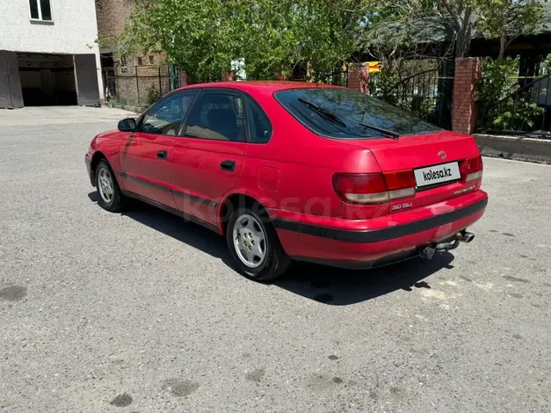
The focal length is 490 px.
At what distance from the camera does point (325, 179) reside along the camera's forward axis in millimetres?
3307

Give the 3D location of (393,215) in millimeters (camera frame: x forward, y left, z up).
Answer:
(3372, -818, -64)

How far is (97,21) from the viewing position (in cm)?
3210

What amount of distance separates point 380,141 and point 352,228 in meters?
0.70

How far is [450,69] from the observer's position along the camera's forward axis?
12410mm

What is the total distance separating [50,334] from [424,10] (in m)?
12.0

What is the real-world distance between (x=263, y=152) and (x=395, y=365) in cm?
180

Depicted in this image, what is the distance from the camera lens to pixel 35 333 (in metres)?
3.30

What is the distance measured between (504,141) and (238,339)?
866 cm

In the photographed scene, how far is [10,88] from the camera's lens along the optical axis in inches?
1032

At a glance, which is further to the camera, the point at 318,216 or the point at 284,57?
the point at 284,57

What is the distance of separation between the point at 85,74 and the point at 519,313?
28.7 m

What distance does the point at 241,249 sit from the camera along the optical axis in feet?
13.6

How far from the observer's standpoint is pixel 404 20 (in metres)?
13.2

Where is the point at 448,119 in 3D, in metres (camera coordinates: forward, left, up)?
(12.12, -4.33, 2.17)

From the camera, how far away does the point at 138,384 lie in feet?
9.03

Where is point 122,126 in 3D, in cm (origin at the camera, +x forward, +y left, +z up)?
(543, 168, 88)

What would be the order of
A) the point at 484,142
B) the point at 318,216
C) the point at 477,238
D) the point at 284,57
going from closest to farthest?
the point at 318,216, the point at 477,238, the point at 484,142, the point at 284,57

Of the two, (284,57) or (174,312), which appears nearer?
(174,312)

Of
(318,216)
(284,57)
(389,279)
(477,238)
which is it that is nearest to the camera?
(318,216)

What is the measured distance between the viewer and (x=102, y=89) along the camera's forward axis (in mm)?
28413

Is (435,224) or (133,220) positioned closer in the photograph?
(435,224)

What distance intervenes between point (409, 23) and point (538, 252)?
11.4 metres
